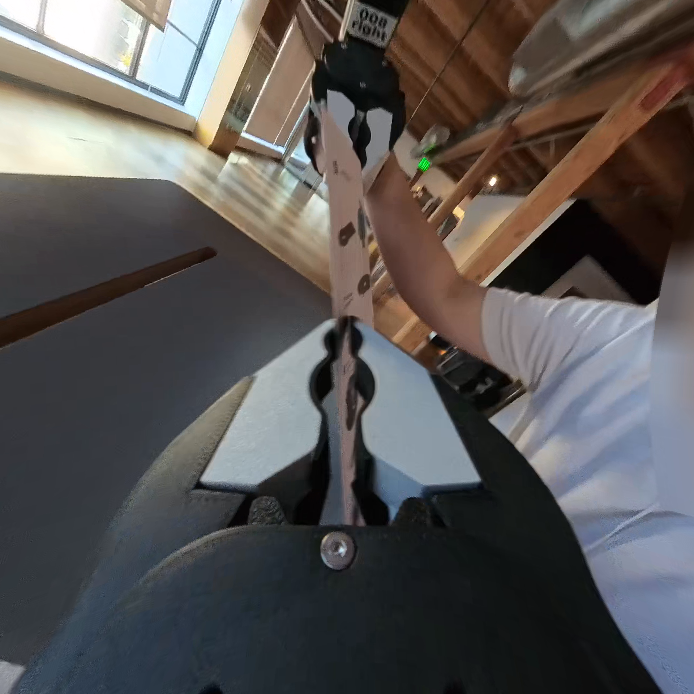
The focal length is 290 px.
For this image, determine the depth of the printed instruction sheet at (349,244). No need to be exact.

The printed instruction sheet at (349,244) sits about 14 cm away.

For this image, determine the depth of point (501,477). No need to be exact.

Point (501,477) sits about 7 cm away.

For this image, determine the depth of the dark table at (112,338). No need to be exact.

The dark table at (112,338) sits about 24 cm away.

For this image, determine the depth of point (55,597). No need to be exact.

Point (55,597) sits about 13 cm away.

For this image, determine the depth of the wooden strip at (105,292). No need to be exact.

The wooden strip at (105,292) sits about 28 cm away.

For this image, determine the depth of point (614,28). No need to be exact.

Point (614,28) sits about 171 cm away.

